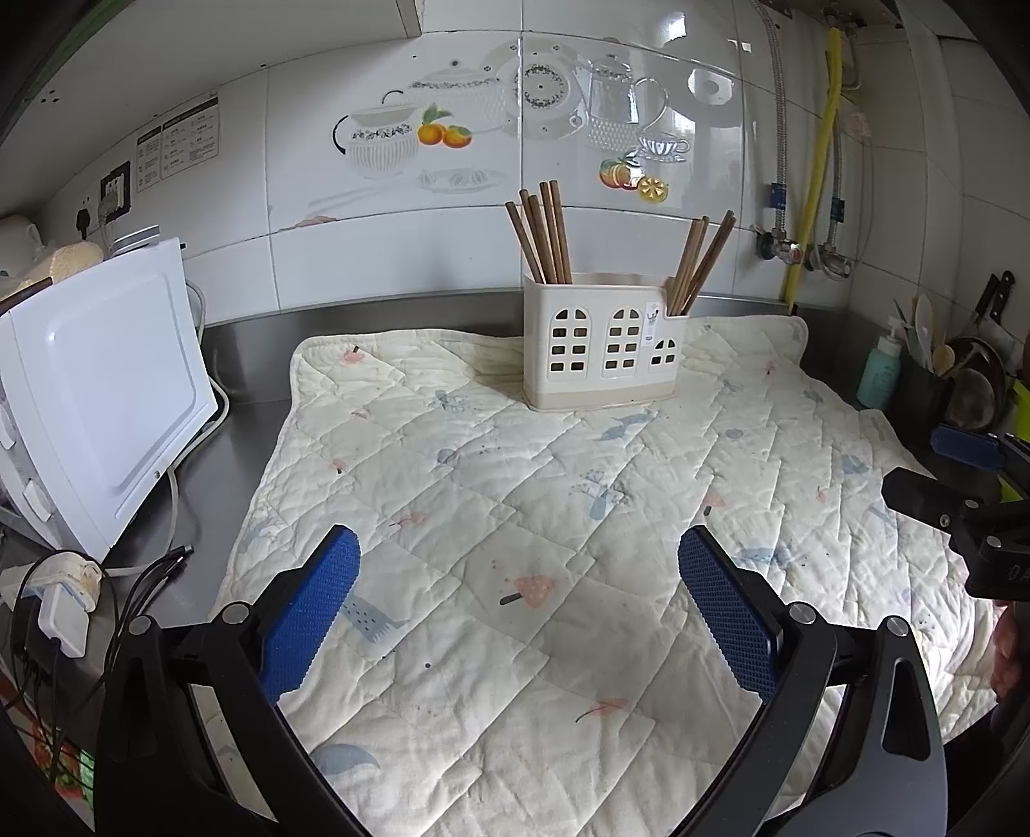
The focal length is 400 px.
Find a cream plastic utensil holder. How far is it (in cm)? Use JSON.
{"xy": [602, 344], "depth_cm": 41.3}
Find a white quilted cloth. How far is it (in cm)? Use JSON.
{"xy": [520, 666], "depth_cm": 19.1}
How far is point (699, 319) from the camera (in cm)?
51.2
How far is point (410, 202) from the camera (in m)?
0.419
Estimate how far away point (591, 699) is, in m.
0.172
